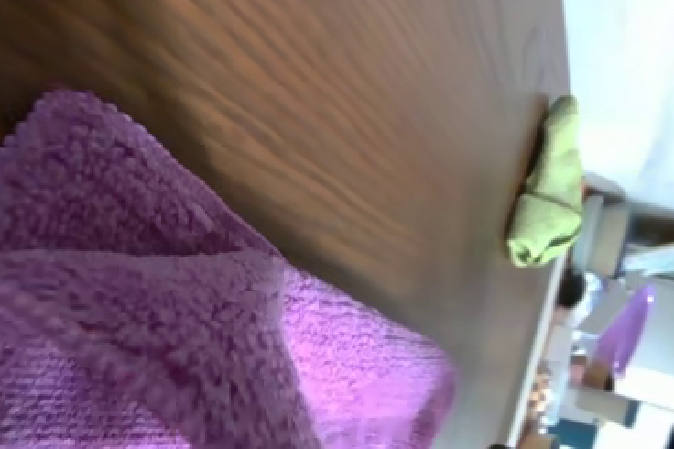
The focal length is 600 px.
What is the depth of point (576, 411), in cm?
174.7
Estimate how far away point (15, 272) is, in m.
0.086
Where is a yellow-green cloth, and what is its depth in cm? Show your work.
Pixel: (548, 208)
Edges: (534, 264), (578, 109)
Size in pixels = sqrt((578 - 534)^2 + (264 - 109)^2) = 161 px
Real size: about 16.8 cm
Distance = focal length * real size / size in pixels = 600 * 16.8 / 161 = 62.6 cm
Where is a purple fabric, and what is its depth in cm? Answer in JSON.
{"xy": [41, 416], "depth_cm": 10.9}
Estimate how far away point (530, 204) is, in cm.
56.8
